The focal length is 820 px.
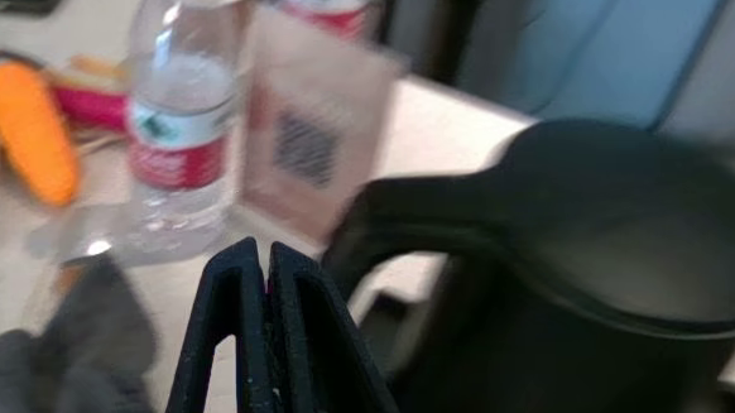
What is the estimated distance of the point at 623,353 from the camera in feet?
1.044

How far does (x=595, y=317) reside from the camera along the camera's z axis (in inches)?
12.28

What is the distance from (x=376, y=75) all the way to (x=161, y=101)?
0.121 meters

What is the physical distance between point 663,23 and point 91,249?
62.97 inches

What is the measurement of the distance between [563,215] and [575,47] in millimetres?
1725

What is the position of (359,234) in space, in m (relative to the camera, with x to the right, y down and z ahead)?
(-0.004, 0.012, 0.335)

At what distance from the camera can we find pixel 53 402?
0.386 metres

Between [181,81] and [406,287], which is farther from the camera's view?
[406,287]

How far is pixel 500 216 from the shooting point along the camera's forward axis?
1.090ft

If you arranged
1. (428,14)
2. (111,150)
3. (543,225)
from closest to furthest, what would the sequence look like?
(543,225), (111,150), (428,14)

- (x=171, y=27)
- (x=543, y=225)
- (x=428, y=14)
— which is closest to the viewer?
(x=543, y=225)

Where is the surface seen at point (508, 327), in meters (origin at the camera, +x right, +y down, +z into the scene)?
(0.054, 0.049, 0.338)

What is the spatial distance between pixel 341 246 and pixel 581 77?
69.55 inches

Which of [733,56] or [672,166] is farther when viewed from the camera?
[733,56]

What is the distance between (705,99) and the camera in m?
1.939

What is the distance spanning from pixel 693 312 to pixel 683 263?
2.3 centimetres

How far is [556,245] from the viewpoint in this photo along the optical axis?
326 millimetres

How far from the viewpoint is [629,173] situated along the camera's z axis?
360 mm

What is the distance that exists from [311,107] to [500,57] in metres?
1.629

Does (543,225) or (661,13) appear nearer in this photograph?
(543,225)

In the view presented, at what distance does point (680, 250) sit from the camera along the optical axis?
0.333 metres

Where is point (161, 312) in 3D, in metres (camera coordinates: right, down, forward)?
(-0.130, 0.066, 0.502)

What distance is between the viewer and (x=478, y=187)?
1.117 feet
